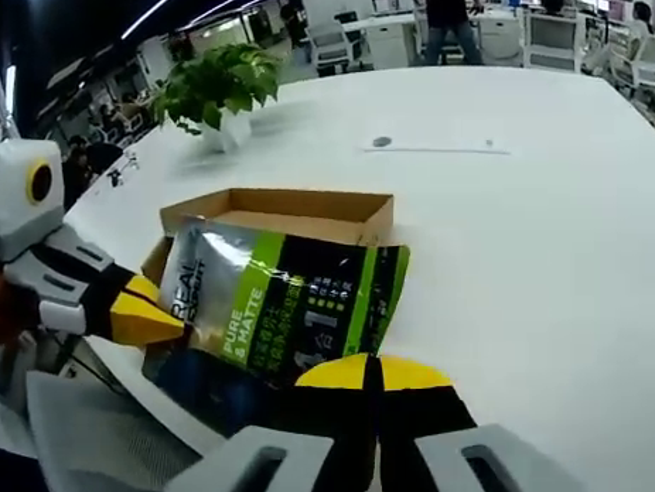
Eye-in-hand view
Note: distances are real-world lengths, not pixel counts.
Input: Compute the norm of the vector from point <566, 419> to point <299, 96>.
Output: Approximately 43.8 in.
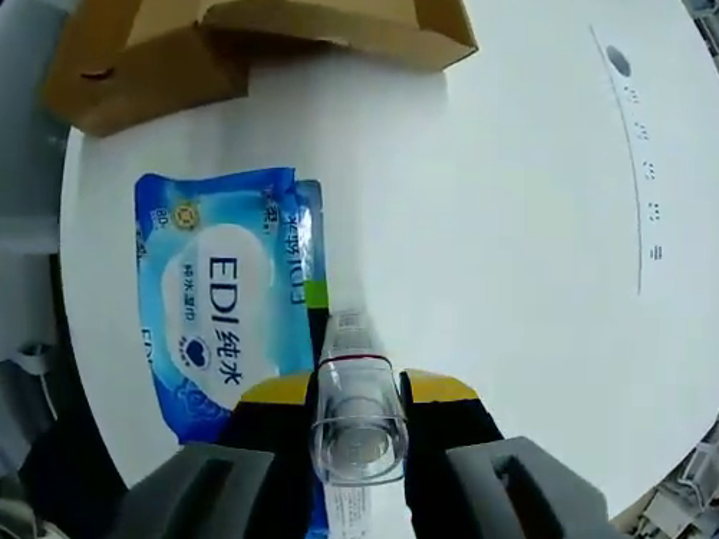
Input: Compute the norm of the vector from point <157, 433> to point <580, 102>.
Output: Approximately 19.3 in.
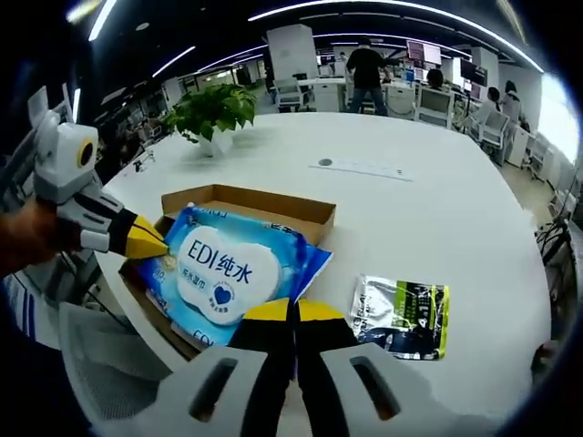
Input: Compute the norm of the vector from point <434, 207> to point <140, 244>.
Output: Approximately 20.0 in.
